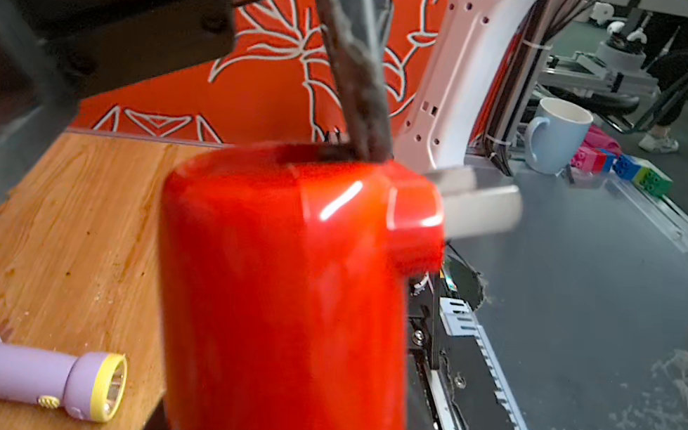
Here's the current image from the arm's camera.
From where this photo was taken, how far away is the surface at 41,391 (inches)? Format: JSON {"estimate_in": 14.4}
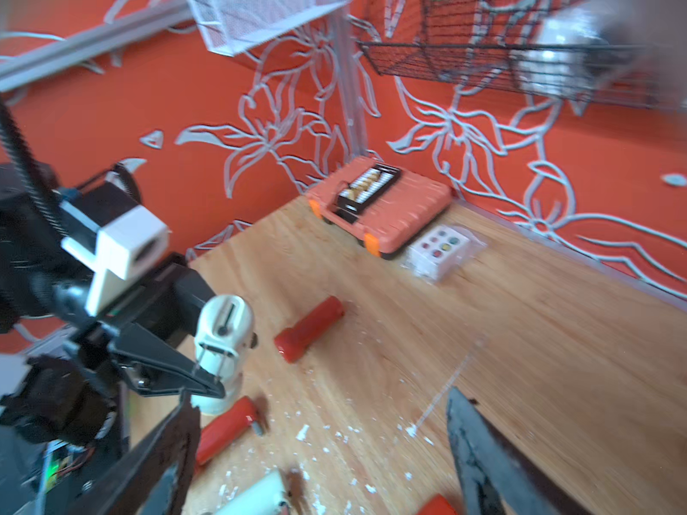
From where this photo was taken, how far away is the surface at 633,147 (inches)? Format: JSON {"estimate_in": 15.9}
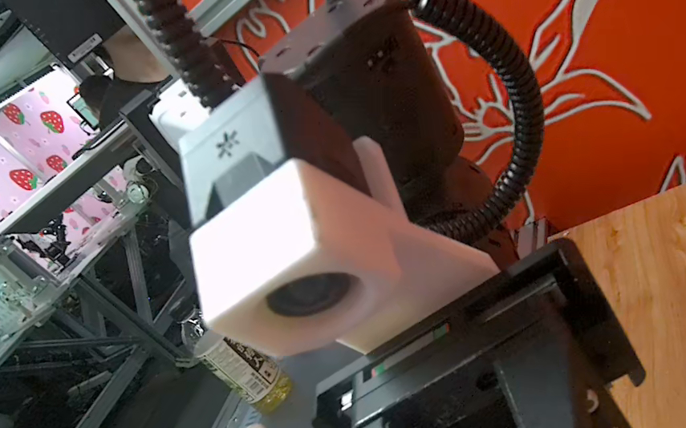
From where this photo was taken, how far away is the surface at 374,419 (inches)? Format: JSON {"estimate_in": 6.0}
